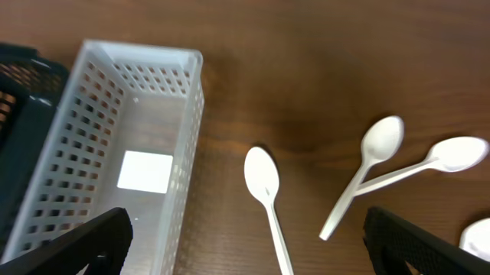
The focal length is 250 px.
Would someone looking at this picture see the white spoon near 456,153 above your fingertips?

yes

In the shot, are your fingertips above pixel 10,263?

yes

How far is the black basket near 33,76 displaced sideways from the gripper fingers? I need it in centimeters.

left: 23.4 cm

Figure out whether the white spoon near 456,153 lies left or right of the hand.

right

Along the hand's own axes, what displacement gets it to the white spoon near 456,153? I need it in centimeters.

right: 24.9 cm; down: 6.7 cm; forward: 18.3 cm

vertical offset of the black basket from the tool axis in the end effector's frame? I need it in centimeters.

up: 1.8 cm

